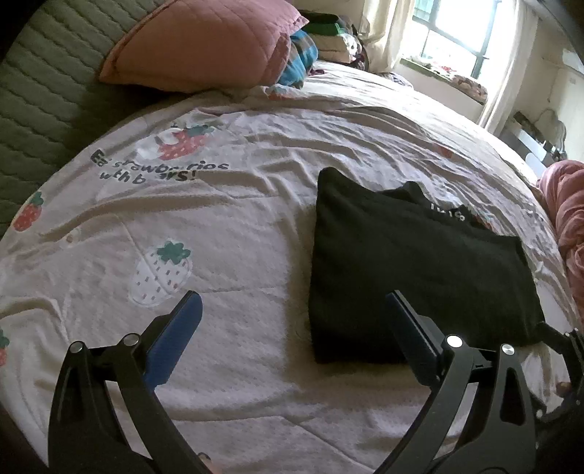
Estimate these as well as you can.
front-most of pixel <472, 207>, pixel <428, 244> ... pixel <428, 244>
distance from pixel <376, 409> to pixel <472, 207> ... 412 millimetres
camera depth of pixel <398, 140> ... 436 millimetres
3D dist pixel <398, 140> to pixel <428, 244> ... 303 millimetres
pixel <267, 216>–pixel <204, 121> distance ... 272 millimetres
